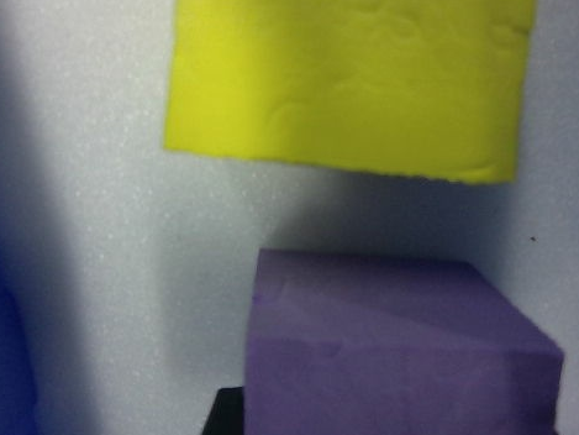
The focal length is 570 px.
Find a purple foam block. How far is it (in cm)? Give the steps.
Pixel: (401, 384)
Edge pixels: (245, 376), (557, 396)
Size in pixels = sqrt((557 - 245)**2 + (396 - 376)**2) = 313 px
Actual size ~ 5.8 cm
Depth = focal length * actual size / size in pixels = 570 * 5.8 / 313 = 10.6 cm
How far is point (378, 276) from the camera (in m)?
0.145
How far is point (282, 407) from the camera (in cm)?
10.4
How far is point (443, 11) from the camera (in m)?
0.091
